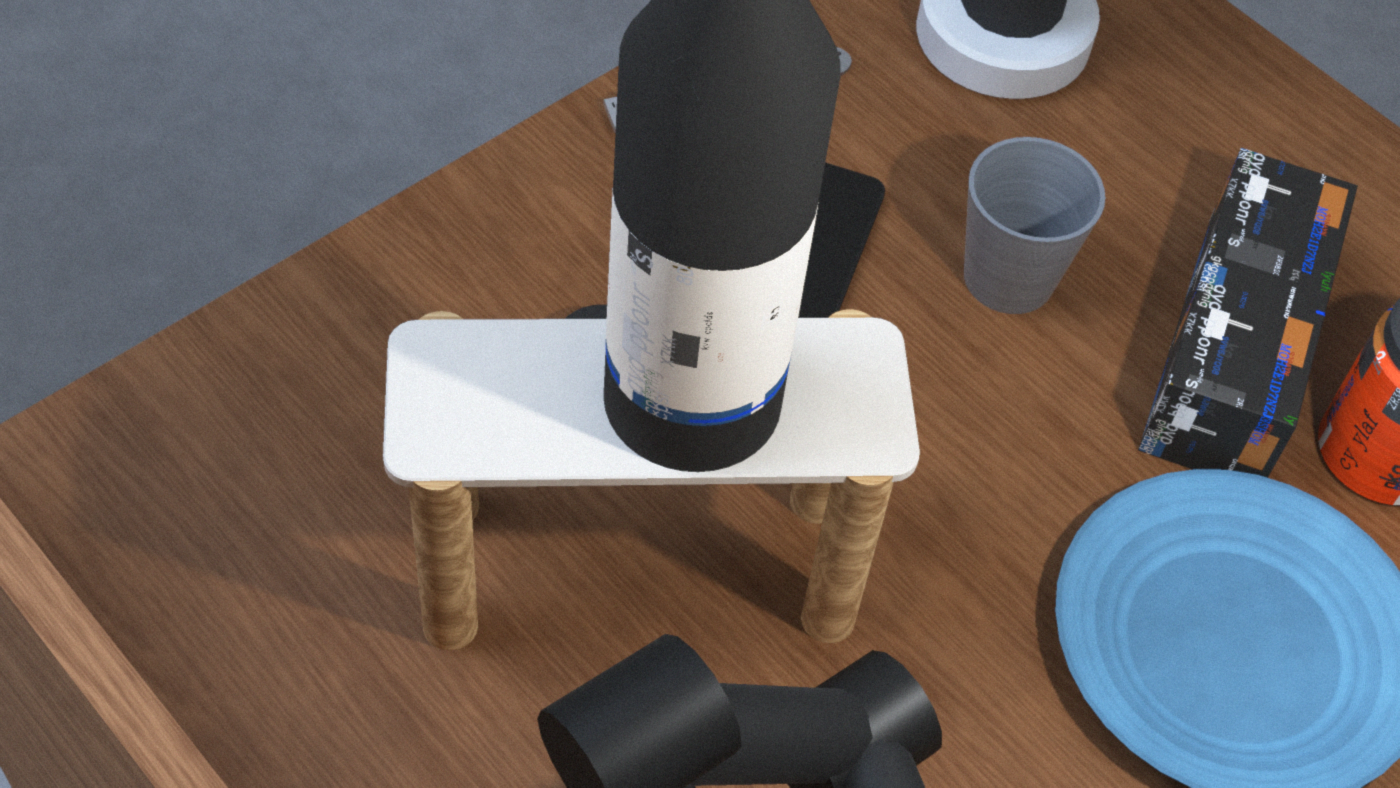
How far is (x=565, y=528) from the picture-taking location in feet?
3.646

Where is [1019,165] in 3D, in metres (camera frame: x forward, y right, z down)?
(1.201, 0.195, -0.139)

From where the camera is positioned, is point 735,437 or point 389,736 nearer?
point 735,437

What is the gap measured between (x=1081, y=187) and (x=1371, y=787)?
1.258ft

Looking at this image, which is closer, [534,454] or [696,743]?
[696,743]

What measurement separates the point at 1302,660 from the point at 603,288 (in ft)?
1.515

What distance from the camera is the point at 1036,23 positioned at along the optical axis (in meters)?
1.300

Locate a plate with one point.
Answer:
[1235,632]

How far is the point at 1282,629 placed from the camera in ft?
3.609

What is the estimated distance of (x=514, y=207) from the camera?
1.243m

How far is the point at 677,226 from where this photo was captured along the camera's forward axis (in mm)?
799

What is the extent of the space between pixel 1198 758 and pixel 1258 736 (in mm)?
43

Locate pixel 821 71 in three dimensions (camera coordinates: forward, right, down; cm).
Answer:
(76.2, 4.7, -12.5)

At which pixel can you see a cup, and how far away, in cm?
[1029,205], 122.4 cm

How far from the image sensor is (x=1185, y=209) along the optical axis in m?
1.279

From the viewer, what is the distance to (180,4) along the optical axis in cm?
248.6

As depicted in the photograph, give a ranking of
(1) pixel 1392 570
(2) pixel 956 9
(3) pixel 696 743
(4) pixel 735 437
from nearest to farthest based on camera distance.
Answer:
(3) pixel 696 743 → (4) pixel 735 437 → (1) pixel 1392 570 → (2) pixel 956 9

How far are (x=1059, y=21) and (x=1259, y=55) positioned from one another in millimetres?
154

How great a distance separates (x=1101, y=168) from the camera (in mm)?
1295
